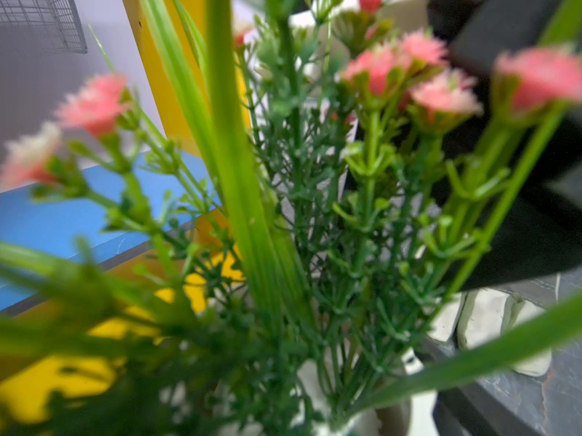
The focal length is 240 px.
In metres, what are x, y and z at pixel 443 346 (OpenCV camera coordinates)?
(0.136, 0.107, 0.220)

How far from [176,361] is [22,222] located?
23.0 cm

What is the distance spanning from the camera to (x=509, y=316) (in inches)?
9.29

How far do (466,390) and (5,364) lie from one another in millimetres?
380

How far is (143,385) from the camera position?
48mm

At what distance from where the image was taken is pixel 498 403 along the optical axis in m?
0.066

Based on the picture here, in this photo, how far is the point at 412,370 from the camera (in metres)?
0.092

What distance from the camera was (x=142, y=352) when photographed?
1.88 inches

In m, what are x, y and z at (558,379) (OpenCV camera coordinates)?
(0.212, 0.120, 0.197)

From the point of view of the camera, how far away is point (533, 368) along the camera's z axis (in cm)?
20.1

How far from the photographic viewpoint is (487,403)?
0.065 meters

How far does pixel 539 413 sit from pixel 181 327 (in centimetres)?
26.6

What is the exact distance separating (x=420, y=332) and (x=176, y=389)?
5.6 centimetres

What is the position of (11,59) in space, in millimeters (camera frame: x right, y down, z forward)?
(-316, -168, 272)

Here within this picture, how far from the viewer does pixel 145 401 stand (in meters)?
0.049

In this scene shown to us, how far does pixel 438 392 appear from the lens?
0.080 meters
